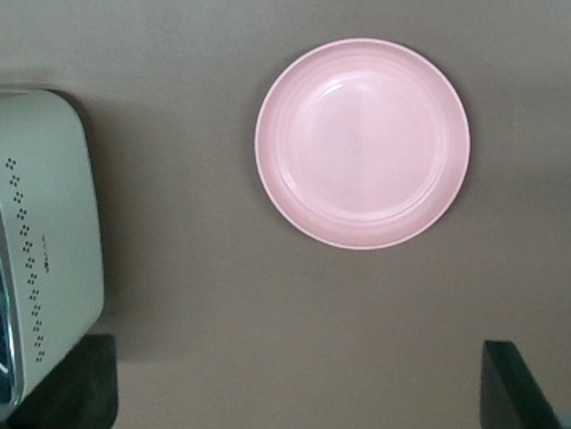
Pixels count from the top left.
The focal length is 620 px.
Q: Quick check: width of the pink plate? In metres, please.
A: 0.202
Q: What distance is the pink plate from the camera at? In metres, please.
A: 0.596
